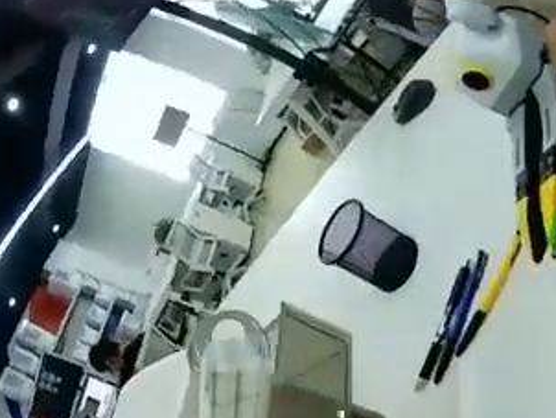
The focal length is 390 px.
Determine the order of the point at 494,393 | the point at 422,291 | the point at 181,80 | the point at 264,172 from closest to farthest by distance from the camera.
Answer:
the point at 494,393
the point at 422,291
the point at 181,80
the point at 264,172

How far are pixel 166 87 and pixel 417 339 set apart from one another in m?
5.051

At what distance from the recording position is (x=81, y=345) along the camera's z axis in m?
4.661

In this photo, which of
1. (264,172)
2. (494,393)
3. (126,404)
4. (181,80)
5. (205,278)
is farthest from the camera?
(264,172)

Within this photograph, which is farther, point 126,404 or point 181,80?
point 181,80

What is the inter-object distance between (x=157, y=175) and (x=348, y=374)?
5583mm

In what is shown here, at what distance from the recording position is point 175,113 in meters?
4.905

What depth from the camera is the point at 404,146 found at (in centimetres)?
62.5

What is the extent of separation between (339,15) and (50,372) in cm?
291.3

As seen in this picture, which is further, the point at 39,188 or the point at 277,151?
the point at 277,151

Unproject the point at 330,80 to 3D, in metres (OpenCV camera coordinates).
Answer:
(0.140, -0.341, 0.972)

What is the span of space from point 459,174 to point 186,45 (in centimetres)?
476.9

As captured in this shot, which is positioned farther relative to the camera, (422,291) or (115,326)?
(115,326)

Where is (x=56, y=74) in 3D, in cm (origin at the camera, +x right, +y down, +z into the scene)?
(-232.8, -165.4, 364.9)

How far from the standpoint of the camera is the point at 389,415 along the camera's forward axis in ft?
1.198

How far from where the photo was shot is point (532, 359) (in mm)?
252

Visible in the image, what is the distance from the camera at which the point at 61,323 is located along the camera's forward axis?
4748mm

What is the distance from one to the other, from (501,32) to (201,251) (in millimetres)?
3871

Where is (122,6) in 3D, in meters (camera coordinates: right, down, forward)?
(-0.286, -0.432, 0.669)

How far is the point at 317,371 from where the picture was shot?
22.3cm

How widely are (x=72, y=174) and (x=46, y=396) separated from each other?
3820 millimetres

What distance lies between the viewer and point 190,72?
4.747m

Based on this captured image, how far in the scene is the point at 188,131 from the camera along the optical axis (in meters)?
5.161
